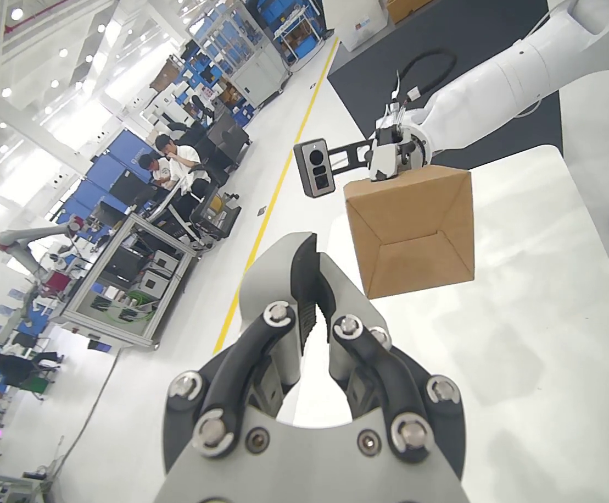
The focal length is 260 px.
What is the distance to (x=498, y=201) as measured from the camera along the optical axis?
543 millimetres

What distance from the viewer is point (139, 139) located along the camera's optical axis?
20.129 ft

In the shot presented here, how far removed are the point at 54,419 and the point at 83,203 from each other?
4.059 meters

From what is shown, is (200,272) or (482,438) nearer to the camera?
(482,438)

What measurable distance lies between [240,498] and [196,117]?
557.3 centimetres

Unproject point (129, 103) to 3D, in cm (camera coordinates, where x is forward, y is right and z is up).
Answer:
(635.0, -427.7, 361.6)

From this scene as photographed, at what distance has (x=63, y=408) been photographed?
3915 millimetres

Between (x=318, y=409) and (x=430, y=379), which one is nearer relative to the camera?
(x=430, y=379)

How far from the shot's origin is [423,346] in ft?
1.604

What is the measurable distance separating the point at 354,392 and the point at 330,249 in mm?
737

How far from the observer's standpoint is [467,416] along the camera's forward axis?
0.385 m

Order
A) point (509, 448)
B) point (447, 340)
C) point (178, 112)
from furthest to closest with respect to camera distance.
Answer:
point (178, 112), point (447, 340), point (509, 448)

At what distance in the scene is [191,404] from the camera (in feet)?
0.223

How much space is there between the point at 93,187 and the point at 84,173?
0.492 m

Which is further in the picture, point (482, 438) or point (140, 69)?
point (140, 69)

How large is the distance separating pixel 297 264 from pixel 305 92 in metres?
5.230

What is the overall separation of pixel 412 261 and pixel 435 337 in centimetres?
38.2

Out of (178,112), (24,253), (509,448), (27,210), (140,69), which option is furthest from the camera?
(140,69)

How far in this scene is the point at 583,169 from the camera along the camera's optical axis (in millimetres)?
1064

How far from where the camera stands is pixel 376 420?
6.1 centimetres

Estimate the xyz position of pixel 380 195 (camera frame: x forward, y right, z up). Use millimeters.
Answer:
(170, 50, 36)

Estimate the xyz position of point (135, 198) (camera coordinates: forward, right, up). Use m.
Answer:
(2.994, -1.916, 0.599)

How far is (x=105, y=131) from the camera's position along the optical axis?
6.208 meters
